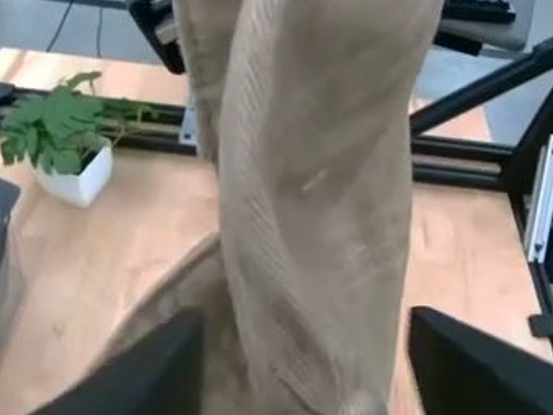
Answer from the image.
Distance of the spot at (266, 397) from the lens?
79 millimetres.
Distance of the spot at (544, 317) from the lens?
590 millimetres.
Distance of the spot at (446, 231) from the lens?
664 millimetres.
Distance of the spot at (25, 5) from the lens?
2387 millimetres.
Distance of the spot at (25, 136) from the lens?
522 millimetres.
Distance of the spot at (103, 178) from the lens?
624 millimetres.
